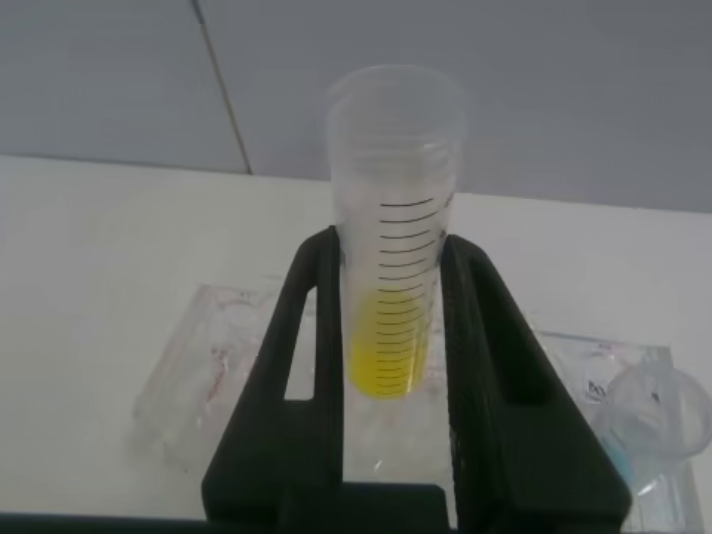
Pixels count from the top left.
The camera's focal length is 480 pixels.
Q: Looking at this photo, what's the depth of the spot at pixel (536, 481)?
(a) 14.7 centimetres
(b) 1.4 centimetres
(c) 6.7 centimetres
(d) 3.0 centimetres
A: (c)
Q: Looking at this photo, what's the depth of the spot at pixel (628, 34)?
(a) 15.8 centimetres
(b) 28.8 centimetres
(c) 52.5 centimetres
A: (b)
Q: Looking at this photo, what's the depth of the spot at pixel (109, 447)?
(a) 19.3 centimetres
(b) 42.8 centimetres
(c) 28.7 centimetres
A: (c)
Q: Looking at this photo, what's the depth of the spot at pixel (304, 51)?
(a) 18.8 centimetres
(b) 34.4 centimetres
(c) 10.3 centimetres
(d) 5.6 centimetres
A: (b)
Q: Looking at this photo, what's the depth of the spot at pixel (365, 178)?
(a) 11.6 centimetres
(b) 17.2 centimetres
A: (a)
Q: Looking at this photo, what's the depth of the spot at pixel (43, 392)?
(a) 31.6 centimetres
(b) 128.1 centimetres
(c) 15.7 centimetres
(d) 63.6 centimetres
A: (a)
